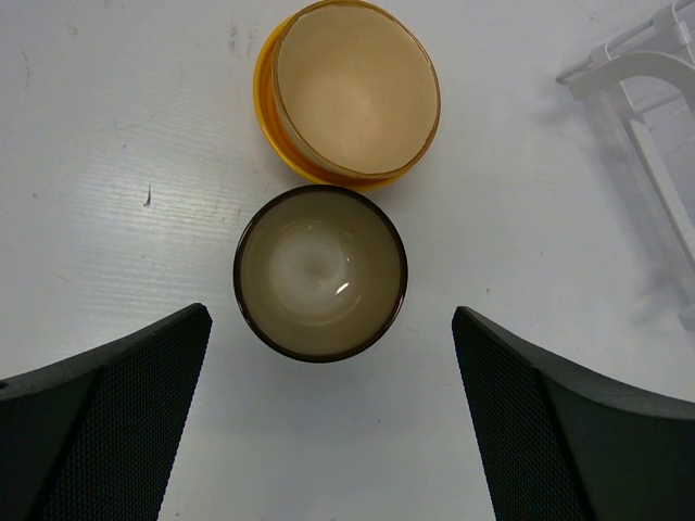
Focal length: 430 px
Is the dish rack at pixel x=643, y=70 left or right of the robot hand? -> right
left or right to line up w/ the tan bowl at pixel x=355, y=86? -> right
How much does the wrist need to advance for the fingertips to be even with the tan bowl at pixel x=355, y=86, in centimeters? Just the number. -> 21.7
